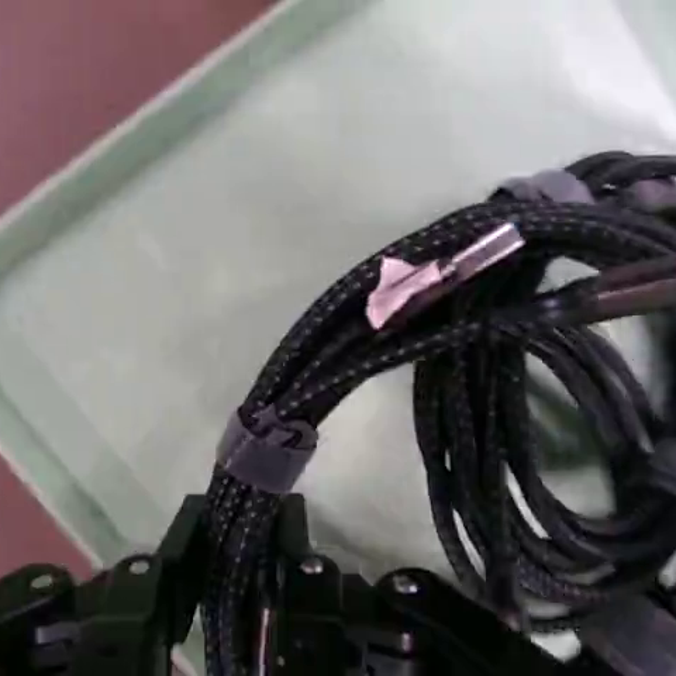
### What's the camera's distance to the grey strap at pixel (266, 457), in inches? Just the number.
4.8

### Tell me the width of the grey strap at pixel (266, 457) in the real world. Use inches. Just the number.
0.8

